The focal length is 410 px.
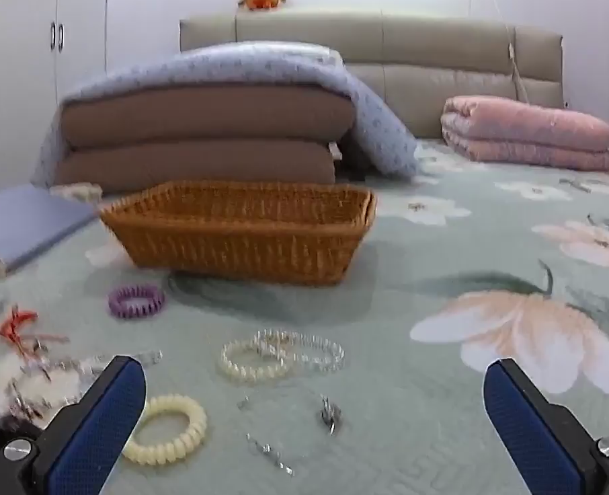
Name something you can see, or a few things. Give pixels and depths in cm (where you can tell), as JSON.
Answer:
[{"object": "pearl bracelet", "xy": [252, 360]}, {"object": "pink quilt", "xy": [528, 132], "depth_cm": 120.7}, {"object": "cream coil ring", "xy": [168, 428]}]

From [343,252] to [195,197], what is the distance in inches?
10.73

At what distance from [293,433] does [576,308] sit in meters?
0.289

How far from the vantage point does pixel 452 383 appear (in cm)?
25.0

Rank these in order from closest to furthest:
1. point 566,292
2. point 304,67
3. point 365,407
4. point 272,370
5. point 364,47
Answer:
point 365,407 → point 272,370 → point 566,292 → point 304,67 → point 364,47

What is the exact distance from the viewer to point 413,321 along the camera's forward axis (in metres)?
0.328

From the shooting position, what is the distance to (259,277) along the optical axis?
40.3 cm

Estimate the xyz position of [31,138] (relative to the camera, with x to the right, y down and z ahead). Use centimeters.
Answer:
(-114.9, -45.1, 142.0)

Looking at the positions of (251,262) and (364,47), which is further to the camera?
(364,47)

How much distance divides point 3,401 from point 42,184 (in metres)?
0.778

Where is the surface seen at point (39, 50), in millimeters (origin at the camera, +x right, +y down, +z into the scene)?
(-1157, -849, 1374)

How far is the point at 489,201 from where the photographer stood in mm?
729

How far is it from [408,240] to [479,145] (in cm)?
94.1

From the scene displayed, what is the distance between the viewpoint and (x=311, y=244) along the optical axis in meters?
0.363

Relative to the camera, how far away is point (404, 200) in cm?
72.2

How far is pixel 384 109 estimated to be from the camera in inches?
32.32

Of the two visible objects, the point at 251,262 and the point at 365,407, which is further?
the point at 251,262

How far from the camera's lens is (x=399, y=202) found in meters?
0.711
